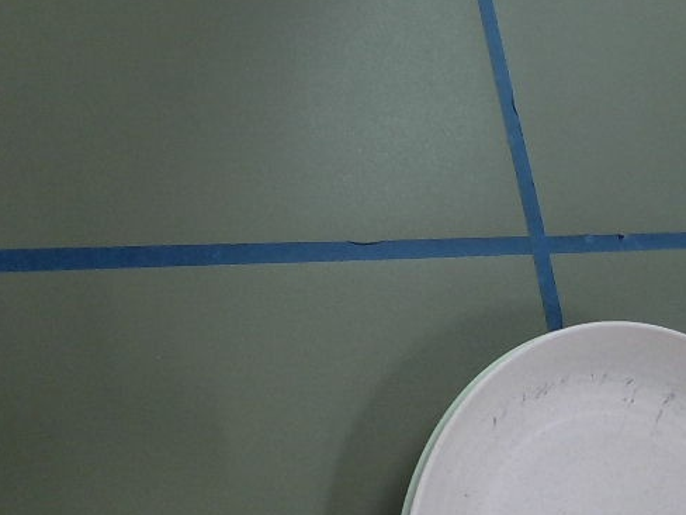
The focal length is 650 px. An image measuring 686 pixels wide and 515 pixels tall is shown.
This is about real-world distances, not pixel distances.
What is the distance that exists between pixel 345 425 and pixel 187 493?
7.2cm

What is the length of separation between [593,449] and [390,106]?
201 millimetres

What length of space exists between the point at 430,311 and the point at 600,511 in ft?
0.40

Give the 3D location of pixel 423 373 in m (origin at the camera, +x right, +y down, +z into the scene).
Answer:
(0.038, 0.055, 0.306)

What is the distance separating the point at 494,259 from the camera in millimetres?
334

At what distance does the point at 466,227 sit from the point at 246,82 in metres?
0.13

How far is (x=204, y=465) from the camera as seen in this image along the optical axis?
0.27 m

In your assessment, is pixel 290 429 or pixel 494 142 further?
pixel 494 142

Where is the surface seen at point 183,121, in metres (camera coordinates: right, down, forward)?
(-0.076, -0.065, 0.322)

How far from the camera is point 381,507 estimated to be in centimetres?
28.0

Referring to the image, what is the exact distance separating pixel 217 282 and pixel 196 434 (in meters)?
0.07

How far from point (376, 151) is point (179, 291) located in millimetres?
123

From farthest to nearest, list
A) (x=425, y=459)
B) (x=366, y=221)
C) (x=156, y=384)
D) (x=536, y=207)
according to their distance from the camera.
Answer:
(x=536, y=207) → (x=366, y=221) → (x=156, y=384) → (x=425, y=459)

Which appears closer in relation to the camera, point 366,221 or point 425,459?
point 425,459

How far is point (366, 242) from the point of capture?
32.3 centimetres

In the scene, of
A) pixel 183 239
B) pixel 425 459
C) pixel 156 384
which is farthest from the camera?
pixel 183 239

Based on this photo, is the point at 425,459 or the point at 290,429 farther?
the point at 290,429

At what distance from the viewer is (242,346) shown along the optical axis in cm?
29.2

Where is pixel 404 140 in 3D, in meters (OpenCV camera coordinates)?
(0.032, -0.062, 0.347)

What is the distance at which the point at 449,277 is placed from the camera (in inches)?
12.82

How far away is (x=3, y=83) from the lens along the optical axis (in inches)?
12.09

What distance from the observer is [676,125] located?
391 millimetres

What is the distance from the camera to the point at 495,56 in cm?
38.0
